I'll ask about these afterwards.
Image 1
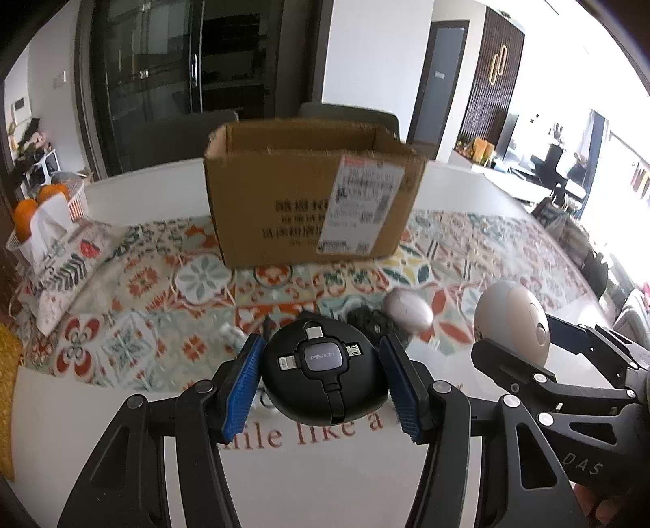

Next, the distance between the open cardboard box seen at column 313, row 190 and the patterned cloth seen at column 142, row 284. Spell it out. Ten inches
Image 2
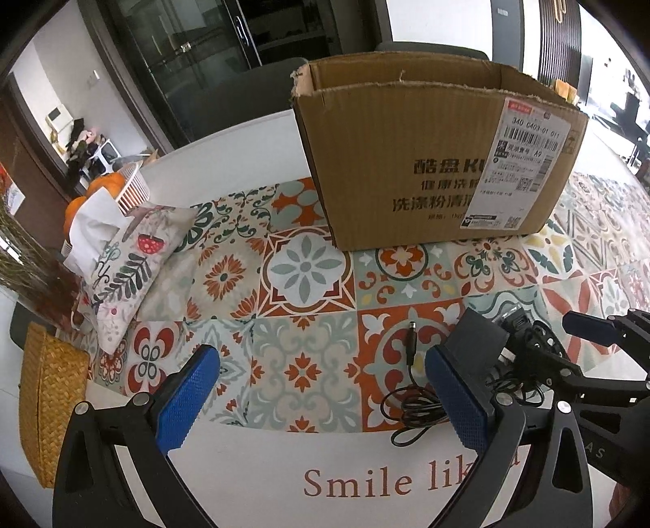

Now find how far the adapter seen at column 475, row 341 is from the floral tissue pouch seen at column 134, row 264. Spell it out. Fourteen inches
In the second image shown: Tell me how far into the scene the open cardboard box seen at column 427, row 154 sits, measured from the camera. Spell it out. Five inches
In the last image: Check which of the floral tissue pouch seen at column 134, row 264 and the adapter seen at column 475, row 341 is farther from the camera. The floral tissue pouch
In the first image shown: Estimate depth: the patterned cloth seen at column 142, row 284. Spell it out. Eleven inches
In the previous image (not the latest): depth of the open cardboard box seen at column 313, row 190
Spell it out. Ten inches
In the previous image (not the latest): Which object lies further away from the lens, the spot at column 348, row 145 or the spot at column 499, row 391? The spot at column 348, row 145
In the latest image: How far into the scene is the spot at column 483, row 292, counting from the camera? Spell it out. Seven inches
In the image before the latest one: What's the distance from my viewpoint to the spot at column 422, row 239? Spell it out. Fifteen inches
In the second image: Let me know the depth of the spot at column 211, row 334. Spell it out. Nine inches
